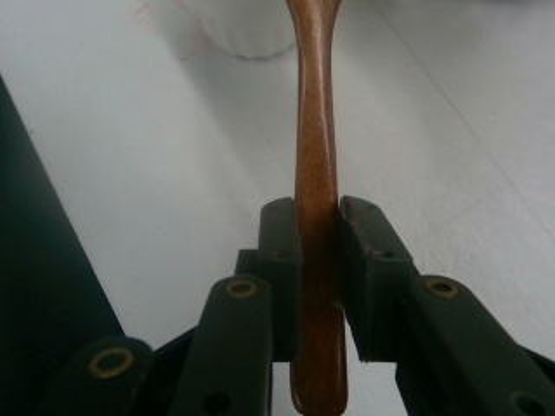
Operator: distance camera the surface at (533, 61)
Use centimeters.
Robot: 19.5cm
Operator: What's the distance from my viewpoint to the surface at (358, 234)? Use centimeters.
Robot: 8.2cm
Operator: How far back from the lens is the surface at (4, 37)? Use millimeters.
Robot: 216mm
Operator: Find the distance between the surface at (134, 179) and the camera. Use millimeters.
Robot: 196mm
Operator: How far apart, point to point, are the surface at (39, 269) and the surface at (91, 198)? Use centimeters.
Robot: 6.3cm
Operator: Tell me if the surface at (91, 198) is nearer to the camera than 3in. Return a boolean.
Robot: false
